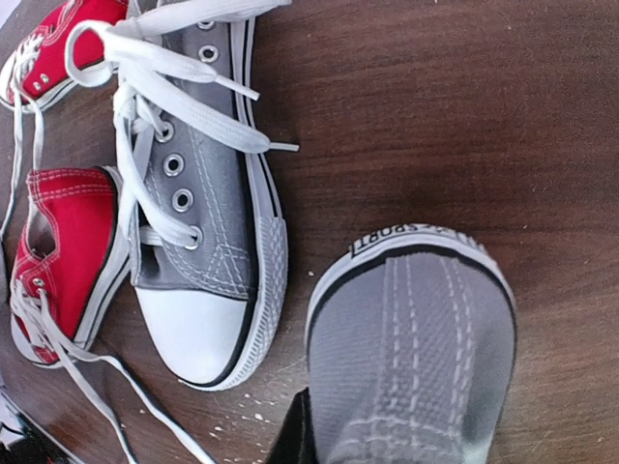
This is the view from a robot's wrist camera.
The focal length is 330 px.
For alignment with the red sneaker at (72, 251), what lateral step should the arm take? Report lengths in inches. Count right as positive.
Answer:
-5.9
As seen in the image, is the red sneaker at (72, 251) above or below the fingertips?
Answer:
above
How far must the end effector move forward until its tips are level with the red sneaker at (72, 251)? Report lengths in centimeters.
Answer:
8.0
